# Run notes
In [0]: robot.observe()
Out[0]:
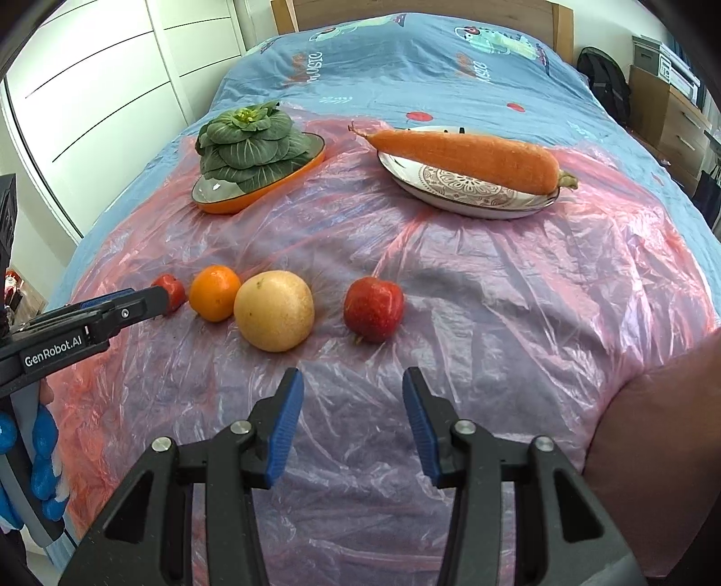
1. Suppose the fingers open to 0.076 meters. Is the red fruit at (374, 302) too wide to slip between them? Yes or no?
No
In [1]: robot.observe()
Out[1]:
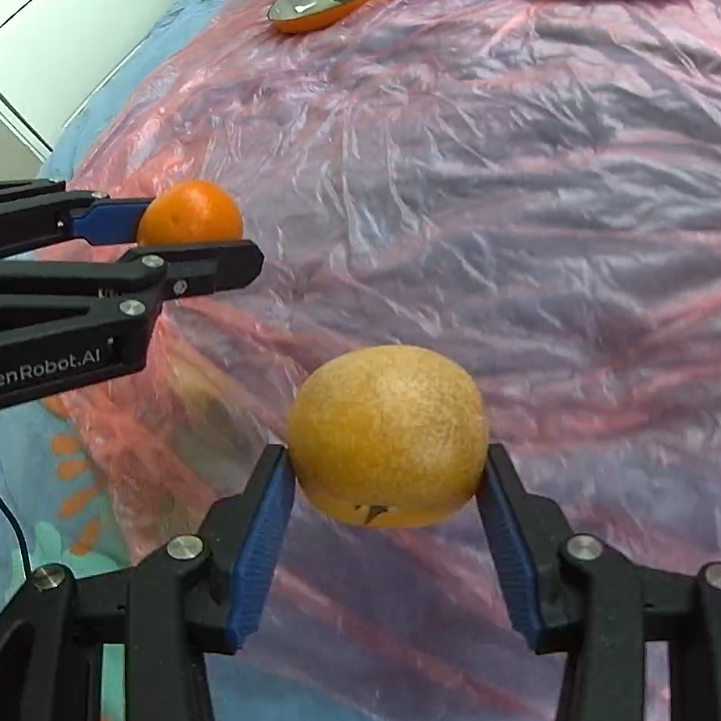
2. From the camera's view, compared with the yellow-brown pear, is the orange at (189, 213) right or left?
Left
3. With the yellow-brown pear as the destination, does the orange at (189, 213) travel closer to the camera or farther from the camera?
Closer
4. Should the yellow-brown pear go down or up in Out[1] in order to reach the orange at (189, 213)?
Up
